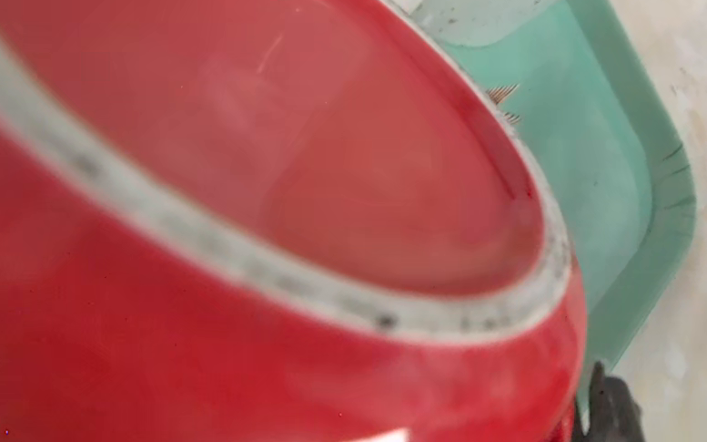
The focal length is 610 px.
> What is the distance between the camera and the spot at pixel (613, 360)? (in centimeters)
Somewhere near 22.4 cm.
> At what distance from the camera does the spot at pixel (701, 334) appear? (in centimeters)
It's 28.1 cm away.
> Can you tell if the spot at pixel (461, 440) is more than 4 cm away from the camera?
Yes
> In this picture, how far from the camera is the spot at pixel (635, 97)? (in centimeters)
The spot at pixel (635, 97) sits about 28.5 cm away.
